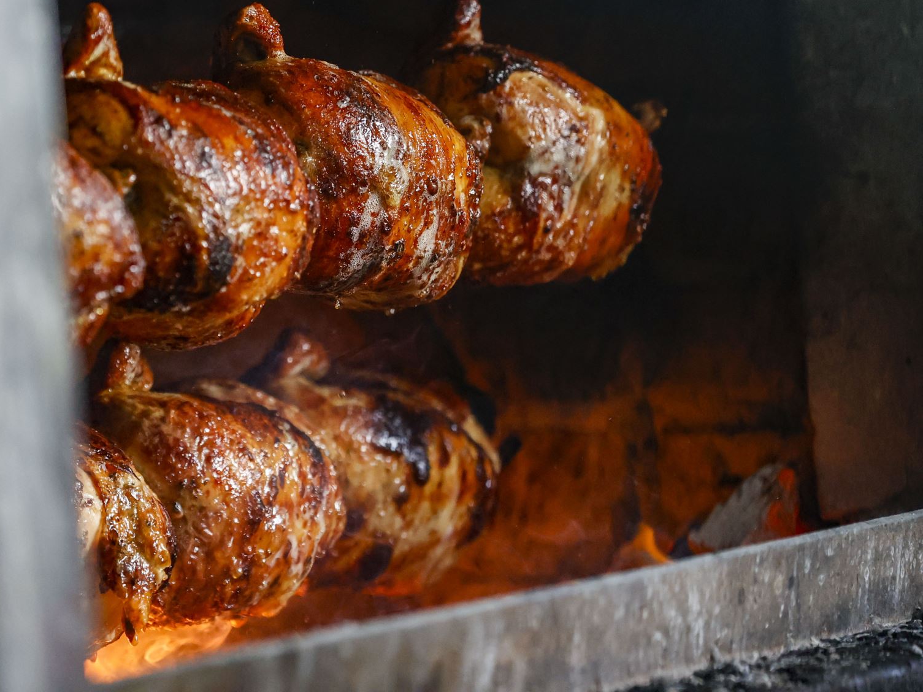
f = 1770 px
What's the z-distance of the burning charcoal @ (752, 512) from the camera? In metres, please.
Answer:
1.461 m.
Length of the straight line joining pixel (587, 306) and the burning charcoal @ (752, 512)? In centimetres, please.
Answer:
21.9 cm.
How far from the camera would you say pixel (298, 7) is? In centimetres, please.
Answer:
133.5 cm.
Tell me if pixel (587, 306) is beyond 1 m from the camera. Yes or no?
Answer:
Yes.
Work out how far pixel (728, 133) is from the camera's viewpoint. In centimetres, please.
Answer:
145.8 cm.
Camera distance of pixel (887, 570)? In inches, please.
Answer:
44.0 in.
